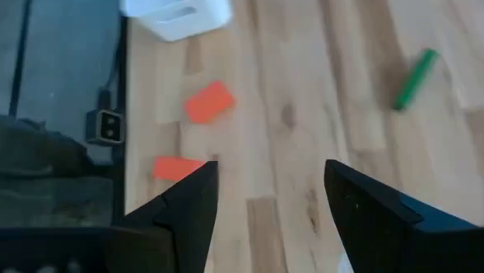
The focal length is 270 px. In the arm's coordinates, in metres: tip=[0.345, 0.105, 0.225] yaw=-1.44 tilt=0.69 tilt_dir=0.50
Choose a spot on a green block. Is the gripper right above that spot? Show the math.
Green block: at (415, 78)
Where the gripper would land: (314, 192)
Gap right in the picture ~ 0.123 m
Gap up in the picture ~ 0.124 m
Picture right, in the arm's axes = (cos(yaw), sin(yaw)) = (cos(-1.44), sin(-1.44)) = (0.130, -0.991)
Picture up, in the arm's axes = (-sin(yaw), cos(yaw)) = (0.991, 0.130)
Move = gap right * picture right + gap up * picture up = 0.123 * (0.130, -0.991) + 0.124 * (0.991, 0.130) = (0.139, -0.106) m
New position = tip + move = (0.345, 0.105) + (0.139, -0.106) = (0.484, -0.001) m
Length of the move = sqrt(0.139**2 + (-0.106)**2) = 0.175 m
Lined up (within 0.02 m)? 0.175 >= 0.02, so no
